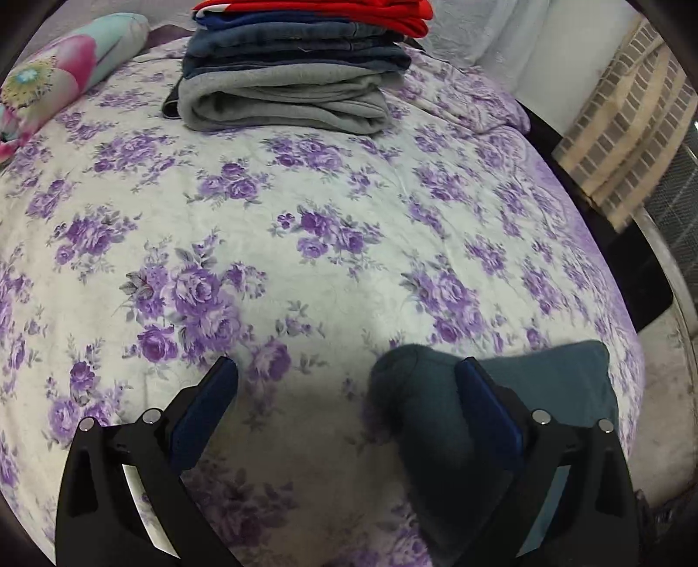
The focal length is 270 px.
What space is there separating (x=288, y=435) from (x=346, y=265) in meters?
0.09

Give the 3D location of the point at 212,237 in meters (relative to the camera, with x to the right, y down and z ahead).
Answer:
(-0.074, -0.026, 0.133)

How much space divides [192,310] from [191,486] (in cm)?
8.0

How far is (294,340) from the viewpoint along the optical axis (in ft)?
0.39

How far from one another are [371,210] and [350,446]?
0.15 m

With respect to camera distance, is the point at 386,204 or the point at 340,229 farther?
the point at 386,204

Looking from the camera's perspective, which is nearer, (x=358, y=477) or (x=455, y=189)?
(x=358, y=477)

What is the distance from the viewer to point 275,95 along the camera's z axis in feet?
0.65

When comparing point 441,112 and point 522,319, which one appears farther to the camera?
point 441,112

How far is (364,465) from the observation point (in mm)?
98

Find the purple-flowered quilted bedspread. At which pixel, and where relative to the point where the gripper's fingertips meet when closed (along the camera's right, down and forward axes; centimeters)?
(305, 196), offset (-2.8, -9.5, 4.3)

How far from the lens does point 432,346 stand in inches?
5.54

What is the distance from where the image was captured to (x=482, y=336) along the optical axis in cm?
16.3

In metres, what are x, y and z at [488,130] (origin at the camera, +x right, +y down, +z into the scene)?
(0.344, -0.376, 0.503)

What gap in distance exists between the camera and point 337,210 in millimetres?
176

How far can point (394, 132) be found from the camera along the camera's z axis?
308 millimetres

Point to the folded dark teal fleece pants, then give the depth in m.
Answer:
(554,384), 0.125 m

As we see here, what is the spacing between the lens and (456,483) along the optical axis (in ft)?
0.25

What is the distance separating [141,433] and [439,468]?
0.10 m
